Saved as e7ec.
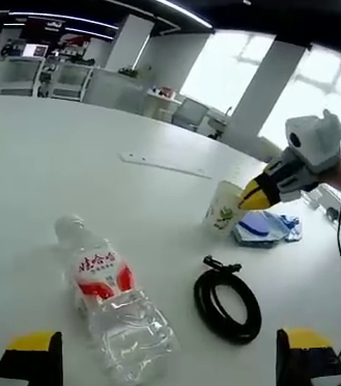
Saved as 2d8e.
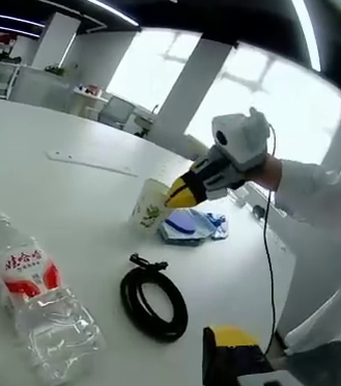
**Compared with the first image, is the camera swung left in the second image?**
no

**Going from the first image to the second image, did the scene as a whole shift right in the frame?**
no

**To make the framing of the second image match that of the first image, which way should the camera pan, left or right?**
left

